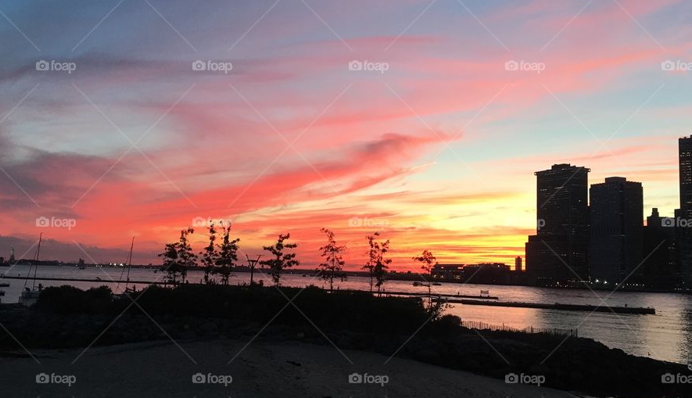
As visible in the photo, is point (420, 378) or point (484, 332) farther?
point (484, 332)

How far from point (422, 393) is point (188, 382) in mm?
11386

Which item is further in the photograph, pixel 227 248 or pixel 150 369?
pixel 227 248

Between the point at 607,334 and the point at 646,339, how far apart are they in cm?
593

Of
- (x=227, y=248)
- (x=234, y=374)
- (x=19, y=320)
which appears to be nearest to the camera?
(x=234, y=374)

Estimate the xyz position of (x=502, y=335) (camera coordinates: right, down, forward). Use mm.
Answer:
(14533, 12675, 47644)

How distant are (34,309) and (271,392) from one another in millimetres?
30840

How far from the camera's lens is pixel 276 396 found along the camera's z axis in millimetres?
22069

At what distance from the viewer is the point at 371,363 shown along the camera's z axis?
30911 mm

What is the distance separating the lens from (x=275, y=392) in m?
22.7

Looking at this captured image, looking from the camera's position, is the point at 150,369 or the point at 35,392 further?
the point at 150,369

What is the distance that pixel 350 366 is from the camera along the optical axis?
29775 mm

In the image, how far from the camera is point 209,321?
121ft

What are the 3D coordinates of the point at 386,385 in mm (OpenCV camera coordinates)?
(2110, 9666, 26638)

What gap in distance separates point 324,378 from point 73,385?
37.1ft

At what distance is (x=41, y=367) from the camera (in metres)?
25.2

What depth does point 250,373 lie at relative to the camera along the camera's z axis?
24.8 metres

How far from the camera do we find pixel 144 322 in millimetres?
36607

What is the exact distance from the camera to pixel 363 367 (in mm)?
29483

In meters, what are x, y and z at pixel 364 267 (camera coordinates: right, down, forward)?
(2.85, 10.46, 77.97)

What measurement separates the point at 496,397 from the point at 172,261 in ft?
156

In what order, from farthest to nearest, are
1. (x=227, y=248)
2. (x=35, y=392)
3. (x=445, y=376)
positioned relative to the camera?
(x=227, y=248), (x=445, y=376), (x=35, y=392)

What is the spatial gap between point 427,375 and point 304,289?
15.8 metres
